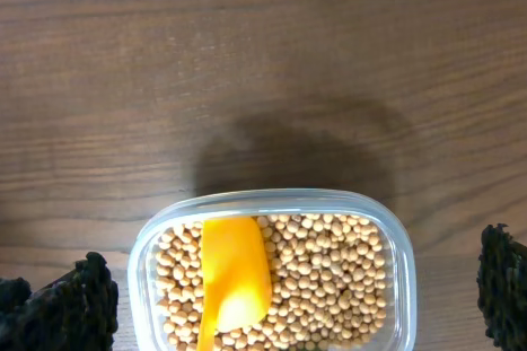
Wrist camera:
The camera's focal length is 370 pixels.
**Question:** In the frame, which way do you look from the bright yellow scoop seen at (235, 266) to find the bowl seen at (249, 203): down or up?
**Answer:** up

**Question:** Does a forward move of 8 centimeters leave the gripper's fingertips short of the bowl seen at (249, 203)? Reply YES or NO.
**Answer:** YES

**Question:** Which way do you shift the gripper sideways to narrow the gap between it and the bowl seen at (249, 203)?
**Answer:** left

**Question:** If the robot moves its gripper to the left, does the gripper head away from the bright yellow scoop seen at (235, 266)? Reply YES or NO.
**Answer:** NO

